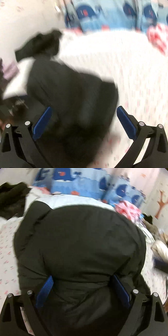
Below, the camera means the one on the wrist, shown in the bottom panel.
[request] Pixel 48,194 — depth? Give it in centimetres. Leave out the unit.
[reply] 59.5
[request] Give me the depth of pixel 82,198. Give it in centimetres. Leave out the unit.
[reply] 69.7
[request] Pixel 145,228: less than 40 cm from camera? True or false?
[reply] false
